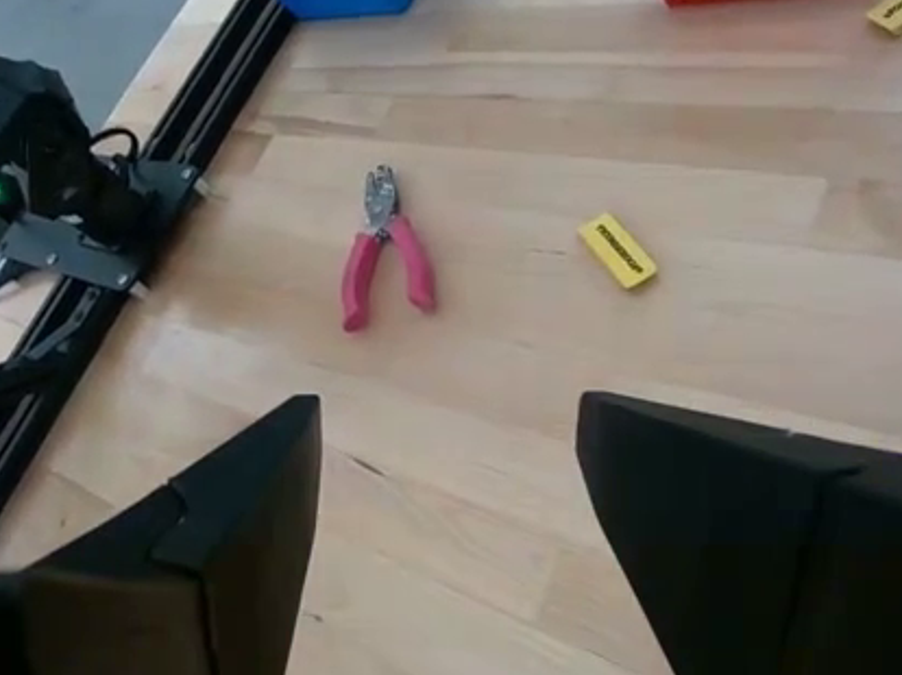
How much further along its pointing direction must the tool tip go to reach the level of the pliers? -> About 39.4 cm
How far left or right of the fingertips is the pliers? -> Left 1.7 cm
